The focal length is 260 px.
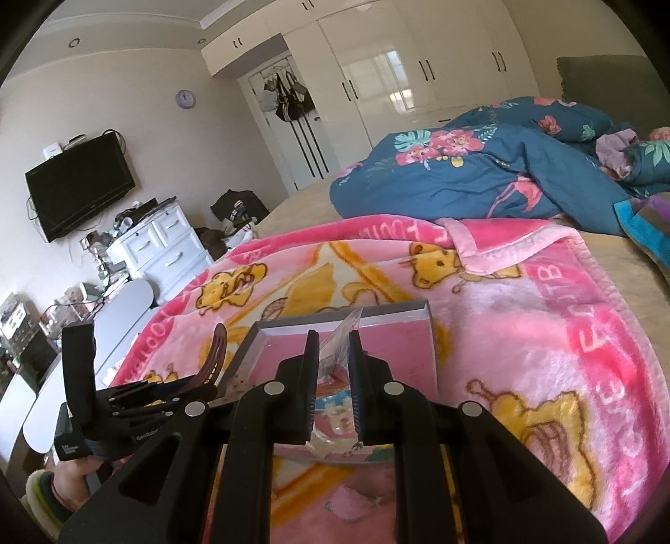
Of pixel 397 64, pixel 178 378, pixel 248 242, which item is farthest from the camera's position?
pixel 397 64

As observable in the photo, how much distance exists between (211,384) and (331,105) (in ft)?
8.81

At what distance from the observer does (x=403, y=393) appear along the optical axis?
7.4 centimetres

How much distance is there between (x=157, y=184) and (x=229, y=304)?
5.628 ft

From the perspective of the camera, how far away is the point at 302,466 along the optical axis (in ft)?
0.76

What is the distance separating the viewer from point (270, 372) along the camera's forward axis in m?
0.38

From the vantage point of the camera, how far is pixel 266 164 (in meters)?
3.10

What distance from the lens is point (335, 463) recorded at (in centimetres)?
21.7

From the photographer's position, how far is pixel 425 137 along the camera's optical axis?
548mm

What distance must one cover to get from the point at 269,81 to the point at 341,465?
3.69 metres

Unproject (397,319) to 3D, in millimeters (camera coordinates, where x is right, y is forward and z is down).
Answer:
(97, 377, 67)

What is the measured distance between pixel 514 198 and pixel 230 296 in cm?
73.2

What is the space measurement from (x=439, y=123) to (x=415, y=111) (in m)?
0.27

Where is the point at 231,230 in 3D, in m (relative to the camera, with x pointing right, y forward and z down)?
(-0.792, 1.872, -0.343)

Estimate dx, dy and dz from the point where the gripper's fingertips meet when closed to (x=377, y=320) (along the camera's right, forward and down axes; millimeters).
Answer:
(66, 258, 33)

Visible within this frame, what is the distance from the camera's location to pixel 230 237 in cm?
180.1

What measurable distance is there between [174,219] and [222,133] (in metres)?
1.52

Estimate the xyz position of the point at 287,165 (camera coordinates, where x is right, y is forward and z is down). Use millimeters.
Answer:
(-636, 3306, -1525)

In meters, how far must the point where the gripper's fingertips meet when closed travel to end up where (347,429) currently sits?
0.18

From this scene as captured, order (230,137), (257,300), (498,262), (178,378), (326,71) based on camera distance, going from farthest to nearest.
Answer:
(230,137) > (326,71) > (257,300) > (178,378) > (498,262)

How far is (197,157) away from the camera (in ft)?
6.62

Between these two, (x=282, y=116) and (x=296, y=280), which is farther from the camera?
(x=282, y=116)

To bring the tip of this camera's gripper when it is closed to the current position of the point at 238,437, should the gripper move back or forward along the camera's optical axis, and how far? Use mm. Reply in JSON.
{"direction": "back", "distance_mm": 75}

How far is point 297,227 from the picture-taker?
1.00 m

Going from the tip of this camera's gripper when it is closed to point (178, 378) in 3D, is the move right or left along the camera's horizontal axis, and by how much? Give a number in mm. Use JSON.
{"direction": "left", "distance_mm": 327}

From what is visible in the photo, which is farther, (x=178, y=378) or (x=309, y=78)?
(x=309, y=78)

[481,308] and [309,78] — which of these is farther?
[309,78]
